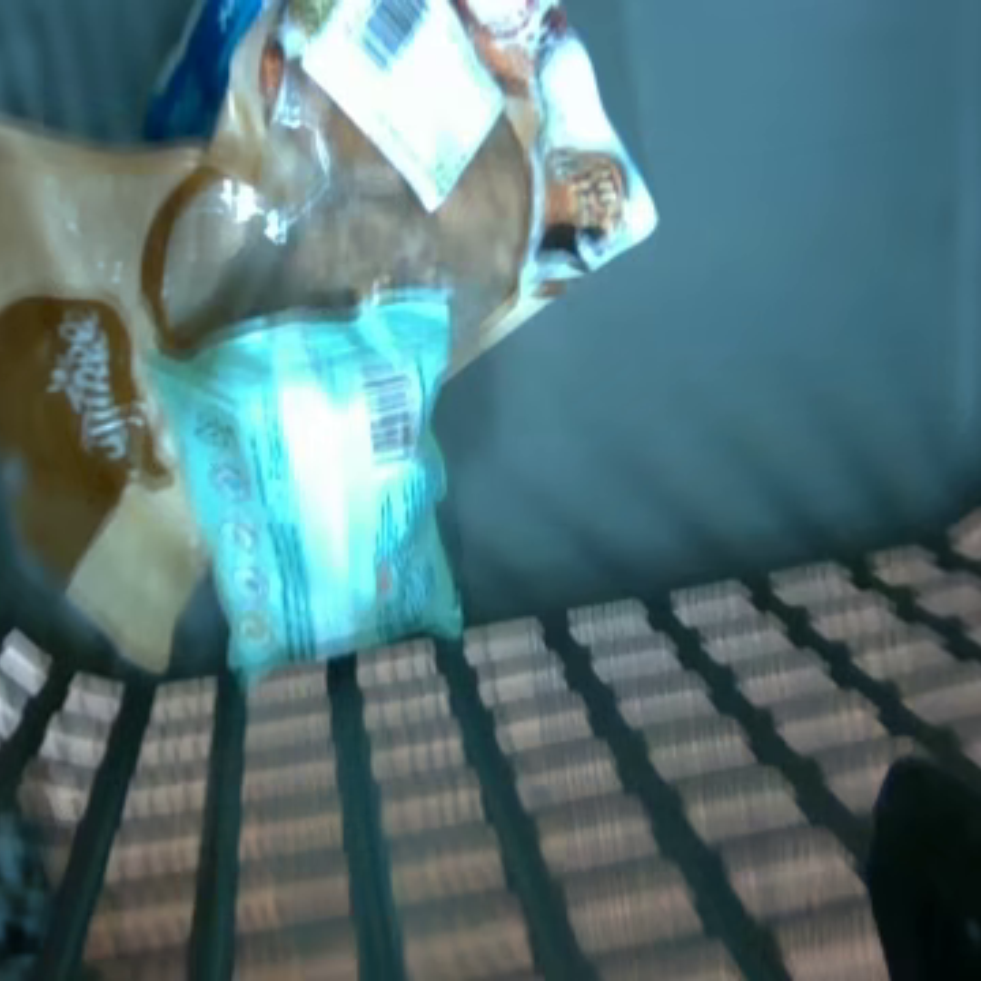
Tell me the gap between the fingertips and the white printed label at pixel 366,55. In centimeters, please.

20.2 cm

